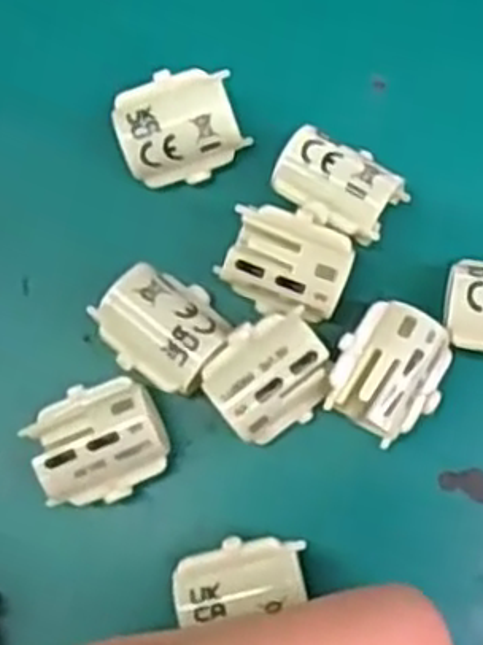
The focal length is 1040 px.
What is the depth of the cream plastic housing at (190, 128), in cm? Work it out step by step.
Opposite edges: (119, 147), (232, 107)
Real size ≈ 2.3 cm
Size in the image = √((232 - 119)² + (147 - 107)²) = 120 px
Distance = focal length × real size / size in the image = 1040 × 2.3 / 120 = 19.9 cm
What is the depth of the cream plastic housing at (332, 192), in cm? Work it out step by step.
Opposite edges: (296, 130), (408, 202)
Real size ≈ 2.5 cm
Size in the image = √((408 - 296)² + (202 - 130)²) = 133 px
Distance = focal length × real size / size in the image = 1040 × 2.5 / 133 = 19.5 cm
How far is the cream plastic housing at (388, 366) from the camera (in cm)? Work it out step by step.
Opposite edges: (428, 314), (354, 423)
Real size ≈ 2.4 cm
Size in the image = √((428 - 354)² + (423 - 314)²) = 132 px
Distance = focal length × real size / size in the image = 1040 × 2.4 / 132 = 18.9 cm
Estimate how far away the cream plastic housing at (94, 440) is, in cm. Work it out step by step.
Opposite edges: (33, 470), (160, 417)
Real size ≈ 2.5 cm
Size in the image = √((160 - 33)² + (470 - 417)²) = 138 px
Distance = focal length × real size / size in the image = 1040 × 2.5 / 138 = 18.8 cm
